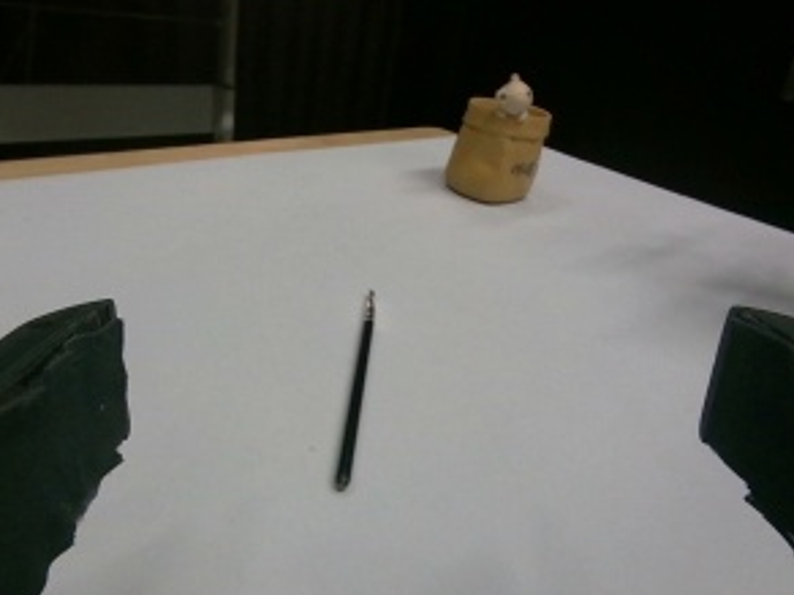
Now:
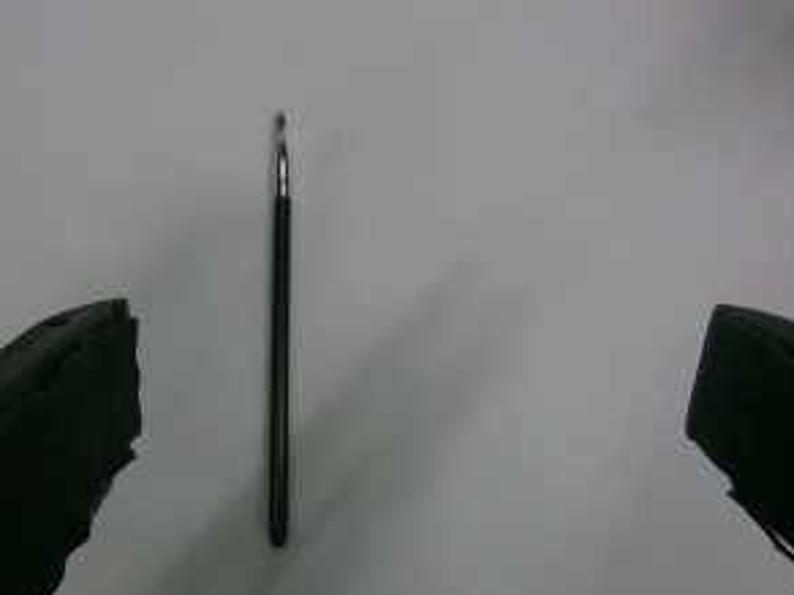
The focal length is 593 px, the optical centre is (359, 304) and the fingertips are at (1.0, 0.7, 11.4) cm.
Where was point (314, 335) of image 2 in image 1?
[387, 382]
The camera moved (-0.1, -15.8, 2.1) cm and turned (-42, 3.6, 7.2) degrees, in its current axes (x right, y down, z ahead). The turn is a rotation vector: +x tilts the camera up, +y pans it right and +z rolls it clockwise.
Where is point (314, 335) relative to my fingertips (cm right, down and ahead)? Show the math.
Match in image 1: (387, 382)
Lens distortion: small
Without the rotation = (387, 382) rotated by (42, -3.6, -7.2) degrees = (329, -105)
Shift in y = -105 − 335 = -440 px
Pixels from centre = -105 − 304 = -409 px
Depth = (focal length × move down − pixels from centre × move ahead) / shift = (593 × (-15.8) − (-409) × 2.1) / (-440) = (-9369.4 − (-858.9)) / (-440) = -8510.5 / (-440) = 19.3 cm
Right of the camera = (x − centre x) × depth / focal length = (314 − 359) × 19.3 / 593 = -1.5 cm
Down from the camera = (y − centre y) × depth / focal length = (335 − 304) × 19.3 / 593 = 1.0 cm
Offset = (right, down, depth) − fingertips = (-1.5, 1.0, 19.3) − (1.0, 0.7, 11.4) = (-2.5, 0.3, 7.9) cm
Would the fingertips close on that exact spot? no
